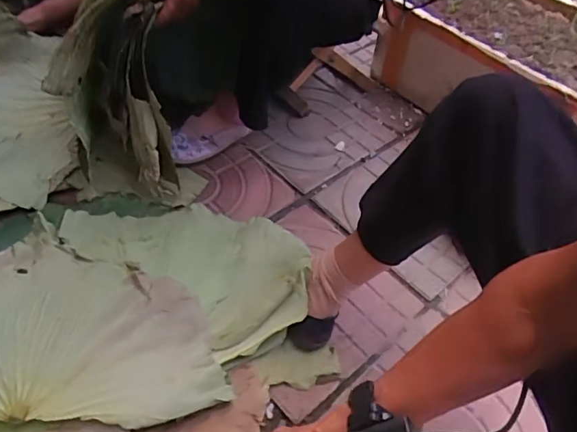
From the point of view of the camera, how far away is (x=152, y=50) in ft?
2.709

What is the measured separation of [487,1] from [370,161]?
474 mm

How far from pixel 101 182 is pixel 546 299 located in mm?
772

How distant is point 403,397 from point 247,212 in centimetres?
58.0

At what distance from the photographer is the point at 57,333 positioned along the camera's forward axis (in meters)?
0.659

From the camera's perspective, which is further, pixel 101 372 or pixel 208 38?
pixel 208 38

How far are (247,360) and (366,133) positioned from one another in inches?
23.00

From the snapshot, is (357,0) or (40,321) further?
(357,0)

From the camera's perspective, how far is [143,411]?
0.606 m

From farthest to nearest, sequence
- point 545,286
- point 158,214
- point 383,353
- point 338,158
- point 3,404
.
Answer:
point 338,158 > point 158,214 > point 383,353 > point 3,404 > point 545,286

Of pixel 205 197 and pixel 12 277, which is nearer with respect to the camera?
pixel 12 277

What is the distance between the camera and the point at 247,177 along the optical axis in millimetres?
1002

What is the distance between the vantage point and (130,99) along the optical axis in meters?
0.815

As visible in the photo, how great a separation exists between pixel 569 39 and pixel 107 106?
3.124 ft

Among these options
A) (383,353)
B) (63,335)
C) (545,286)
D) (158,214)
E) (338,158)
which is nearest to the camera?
(545,286)

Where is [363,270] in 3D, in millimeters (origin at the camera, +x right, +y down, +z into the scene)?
(108, 78, 738)

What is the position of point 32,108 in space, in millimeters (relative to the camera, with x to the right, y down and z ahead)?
(-493, -208, 969)

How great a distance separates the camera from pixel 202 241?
799mm

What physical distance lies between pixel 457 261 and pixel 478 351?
536 millimetres

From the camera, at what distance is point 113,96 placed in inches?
33.36

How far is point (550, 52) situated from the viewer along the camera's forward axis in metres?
1.037

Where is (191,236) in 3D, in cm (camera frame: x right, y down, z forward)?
(-15.2, 3.2, 80.4)

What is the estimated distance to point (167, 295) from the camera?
716 millimetres
